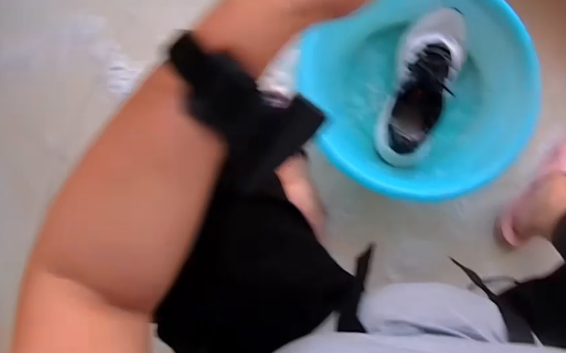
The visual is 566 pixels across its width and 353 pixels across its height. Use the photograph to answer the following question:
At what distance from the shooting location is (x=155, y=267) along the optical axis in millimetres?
228

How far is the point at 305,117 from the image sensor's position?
0.783 ft

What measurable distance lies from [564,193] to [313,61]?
1.459ft

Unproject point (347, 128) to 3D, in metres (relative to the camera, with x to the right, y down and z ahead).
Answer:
(0.104, -0.078, 0.653)

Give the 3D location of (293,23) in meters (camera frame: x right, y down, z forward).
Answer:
(0.004, -0.084, 0.215)

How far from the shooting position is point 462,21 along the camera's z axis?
0.590 meters

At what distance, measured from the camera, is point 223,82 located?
0.203 m

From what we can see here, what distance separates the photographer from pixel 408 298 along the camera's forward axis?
0.344 meters

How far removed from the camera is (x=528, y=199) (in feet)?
1.964

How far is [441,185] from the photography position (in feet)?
1.910

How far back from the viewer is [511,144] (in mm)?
549

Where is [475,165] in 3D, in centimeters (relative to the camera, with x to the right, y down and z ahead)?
(29.2, -1.5, 57.4)

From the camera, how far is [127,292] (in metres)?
0.221
